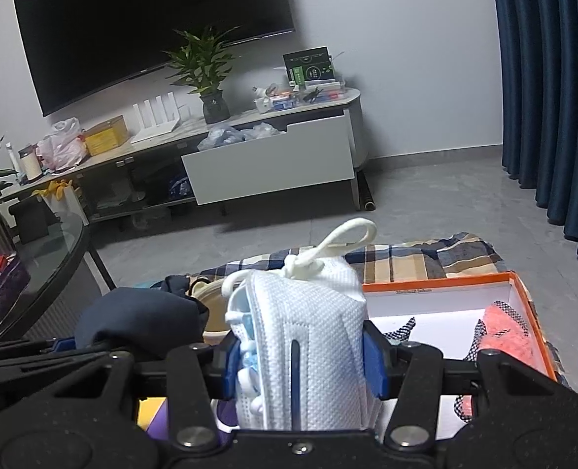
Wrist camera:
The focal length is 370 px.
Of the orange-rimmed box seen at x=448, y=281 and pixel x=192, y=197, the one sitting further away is pixel x=192, y=197.
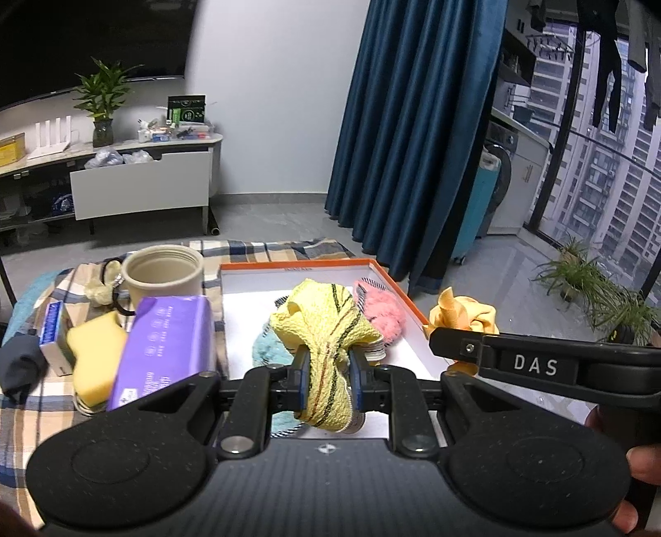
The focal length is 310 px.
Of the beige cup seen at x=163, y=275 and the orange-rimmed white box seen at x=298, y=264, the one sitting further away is the orange-rimmed white box.
